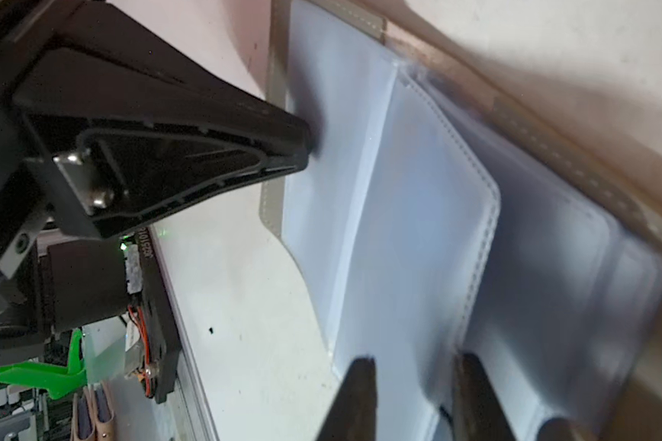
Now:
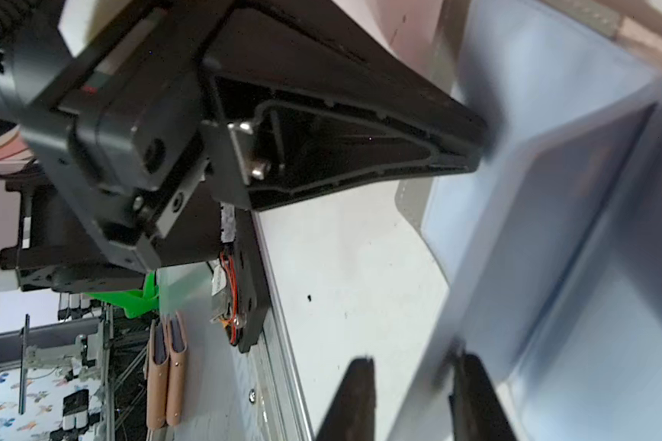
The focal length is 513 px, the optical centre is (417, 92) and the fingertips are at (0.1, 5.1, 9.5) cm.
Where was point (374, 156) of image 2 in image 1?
[213, 170]
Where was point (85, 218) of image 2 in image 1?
out of view
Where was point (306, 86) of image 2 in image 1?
[122, 112]
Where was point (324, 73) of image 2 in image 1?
[142, 98]
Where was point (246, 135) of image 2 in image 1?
[76, 166]
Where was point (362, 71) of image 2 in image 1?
[181, 91]
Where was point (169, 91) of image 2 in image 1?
out of view
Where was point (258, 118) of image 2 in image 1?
[82, 148]
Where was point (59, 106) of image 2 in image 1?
out of view
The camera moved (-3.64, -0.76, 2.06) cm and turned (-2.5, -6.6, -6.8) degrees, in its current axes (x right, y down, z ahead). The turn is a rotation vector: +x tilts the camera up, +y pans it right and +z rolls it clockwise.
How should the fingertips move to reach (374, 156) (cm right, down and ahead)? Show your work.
In image 1: (213, 170)
Lens distortion: small
Without the rotation = (213, 170) rotated by (2.5, 6.6, 6.8) degrees = (273, 125)
Disparity in x = 273 - 374 = -101 px
Pixels from centre = 273 - 417 = -144 px
Depth = (focal length * move right - pixels from centre * move ahead) / disparity = (513 * (-3.64) - (-144) * 2.06) / (-101) = (-1867.32 - (-296.64)) / (-101) = -1570.68 / (-101) = 15.6 cm
Right of the camera = (x - centre x) * depth / focal length = (374 - 417) * 15.6 / 513 = -1.3 cm
Down from the camera = (y - centre y) * depth / focal length = (156 - 92) * 15.6 / 513 = 1.9 cm
Offset = (right, down, depth) - fingertips = (-1.3, 1.9, 15.6) - (0.1, 5.1, 9.5) = (-1.4, -3.2, 6.1) cm
If I closed now, would that point be between the fingertips? no
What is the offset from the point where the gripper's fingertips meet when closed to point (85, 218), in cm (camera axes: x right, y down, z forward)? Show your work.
In image 1: out of view, so can't triangulate
Estimated depth ≈ 14.6 cm
Right of the camera ≈ -9.4 cm
Down from the camera ≈ 3.4 cm
Offset = (right, down, depth) - fingertips = (-9.4, 3.4, 14.6) - (0.1, 5.1, 9.5) = (-9.5, -1.7, 5.1) cm
If I closed now, would that point be between the fingertips? no
